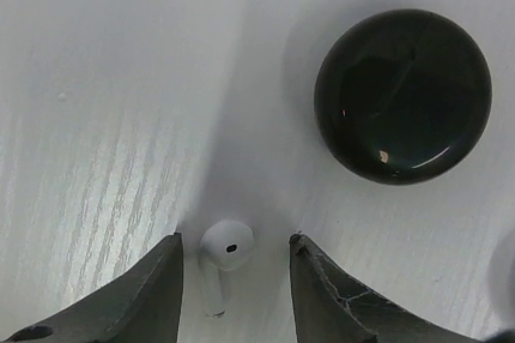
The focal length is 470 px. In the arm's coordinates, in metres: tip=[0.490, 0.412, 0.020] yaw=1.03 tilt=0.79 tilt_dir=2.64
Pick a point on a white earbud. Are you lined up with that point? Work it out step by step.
White earbud: pixel (226, 244)
Going straight down, the gripper lands at: (236, 243)
Gap right in the picture ≈ -0.002 m
Gap up in the picture ≈ 0.000 m
Picture right, in the arm's axes = (cos(yaw), sin(yaw)) = (cos(1.03), sin(1.03)) = (0.515, 0.857)
Picture up, in the arm's axes = (-sin(yaw), cos(yaw)) = (-0.857, 0.515)
Move = gap right × picture right + gap up × picture up = -0.002 × (0.515, 0.857) + 0.000 × (-0.857, 0.515) = (-0.001, -0.002) m
Goal = tip + move = (0.490, 0.412) + (-0.001, -0.002) = (0.489, 0.410) m
Length of the move = √((-0.001)² + (-0.002)²) = 0.002 m
Lined up (within 0.02 m)? 0.002 < 0.02, so yes
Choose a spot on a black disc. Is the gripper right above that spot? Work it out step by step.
Black disc: pixel (403, 98)
Going straight down, the gripper lands at: (236, 243)
Gap right in the picture ≈ 0.047 m
Gap up in the picture ≈ 0.044 m
Picture right, in the arm's axes = (cos(yaw), sin(yaw)) = (cos(1.03), sin(1.03)) = (0.515, 0.857)
Picture up, in the arm's axes = (-sin(yaw), cos(yaw)) = (-0.857, 0.515)
Move = gap right × picture right + gap up × picture up = 0.047 × (0.515, 0.857) + 0.044 × (-0.857, 0.515) = (-0.014, 0.063) m
Goal = tip + move = (0.490, 0.412) + (-0.014, 0.063) = (0.476, 0.475) m
Length of the move = √((-0.014)² + 0.063²) = 0.065 m
Lined up (within 0.02 m)? 0.065 ≥ 0.02, so no
